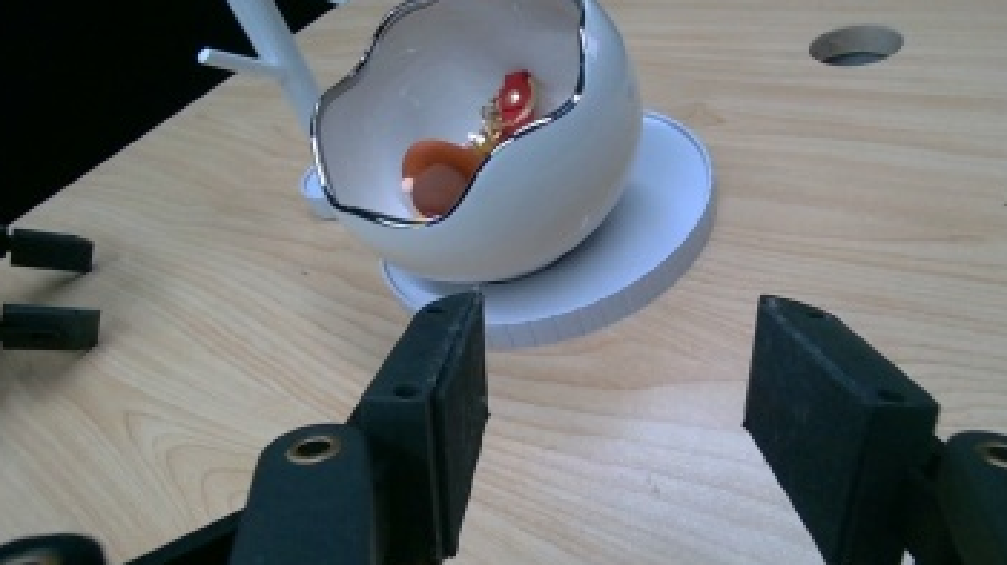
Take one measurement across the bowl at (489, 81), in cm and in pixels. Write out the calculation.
Physical size ≈ 13.3 cm
Edge pixels: (318, 160), (640, 107)
Size in pixels = √((640 - 318)² + (160 - 107)²) = 326 px
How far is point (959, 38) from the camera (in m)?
0.34
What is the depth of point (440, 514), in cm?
7.9
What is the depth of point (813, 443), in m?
0.09
